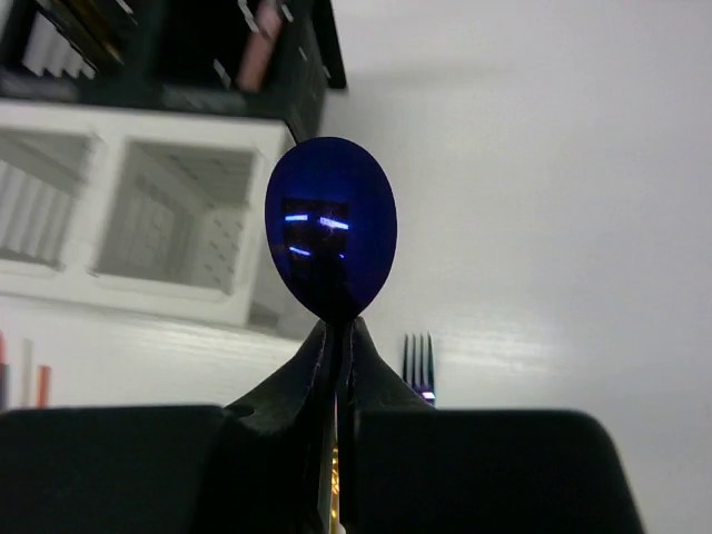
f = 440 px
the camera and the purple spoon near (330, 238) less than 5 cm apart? No.
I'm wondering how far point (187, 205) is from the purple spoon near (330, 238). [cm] 21.1 cm.
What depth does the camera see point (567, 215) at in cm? 33.4 cm.
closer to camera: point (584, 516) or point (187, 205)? Point (584, 516).
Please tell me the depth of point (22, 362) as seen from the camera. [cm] 34.8 cm.
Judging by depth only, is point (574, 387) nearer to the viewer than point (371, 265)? No.
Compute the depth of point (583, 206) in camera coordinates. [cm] 33.4 cm.
